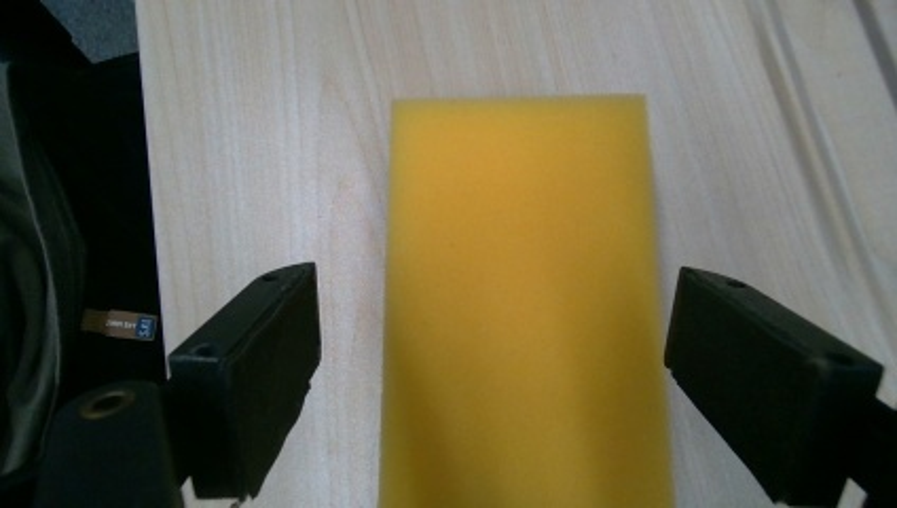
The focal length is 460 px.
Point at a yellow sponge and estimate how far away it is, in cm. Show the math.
Position in the image: (525, 403)
Edge pixels: (388, 301), (656, 301)
Apparent size = 656 − 388 = 268 px
Physical size ≈ 6.7 cm
Depth = focal length × physical size / apparent size = 460 × 6.7 / 268 = 11.5 cm
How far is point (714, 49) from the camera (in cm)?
15.9
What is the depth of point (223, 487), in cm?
6.4
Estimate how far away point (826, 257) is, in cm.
14.5
